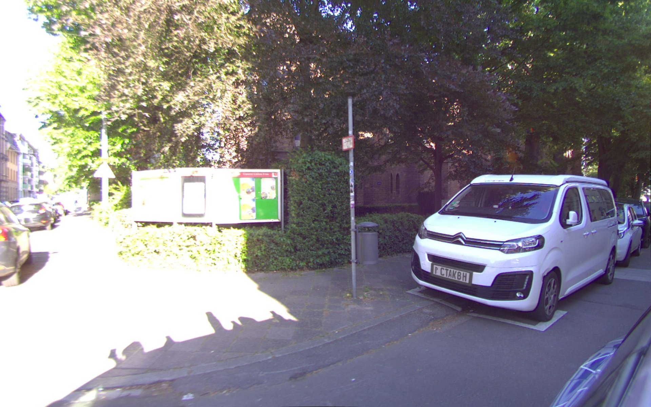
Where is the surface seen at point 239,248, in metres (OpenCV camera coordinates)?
(-1.57, 0.91, 6.49)

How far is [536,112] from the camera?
14.3 meters

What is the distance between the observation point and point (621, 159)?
30.0 meters

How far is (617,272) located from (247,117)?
27.4 feet

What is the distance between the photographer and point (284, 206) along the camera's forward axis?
290 inches

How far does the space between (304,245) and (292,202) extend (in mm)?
879

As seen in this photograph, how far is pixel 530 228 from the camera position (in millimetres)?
4277

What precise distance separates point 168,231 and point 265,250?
2.02 m

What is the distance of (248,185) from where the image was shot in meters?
6.97

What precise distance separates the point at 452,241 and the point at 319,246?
113 inches

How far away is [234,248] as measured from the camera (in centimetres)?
655

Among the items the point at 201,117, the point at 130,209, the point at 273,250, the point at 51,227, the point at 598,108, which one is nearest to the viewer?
the point at 201,117

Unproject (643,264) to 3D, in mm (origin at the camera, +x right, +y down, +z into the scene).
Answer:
(7725, 1503, 8072)

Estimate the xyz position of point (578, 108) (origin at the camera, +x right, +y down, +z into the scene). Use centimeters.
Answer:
(821, -280, 1072)

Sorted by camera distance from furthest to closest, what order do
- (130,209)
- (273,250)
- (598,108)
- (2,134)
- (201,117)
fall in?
1. (2,134)
2. (598,108)
3. (130,209)
4. (273,250)
5. (201,117)

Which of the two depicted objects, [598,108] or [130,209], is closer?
[130,209]

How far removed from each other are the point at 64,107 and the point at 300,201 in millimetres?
16198

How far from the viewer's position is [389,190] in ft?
86.2

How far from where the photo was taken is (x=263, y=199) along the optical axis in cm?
707

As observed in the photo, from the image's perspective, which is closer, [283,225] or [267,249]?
[267,249]

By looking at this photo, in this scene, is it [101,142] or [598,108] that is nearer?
[598,108]

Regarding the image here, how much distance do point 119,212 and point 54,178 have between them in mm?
24806

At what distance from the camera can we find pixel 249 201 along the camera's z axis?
6.97m
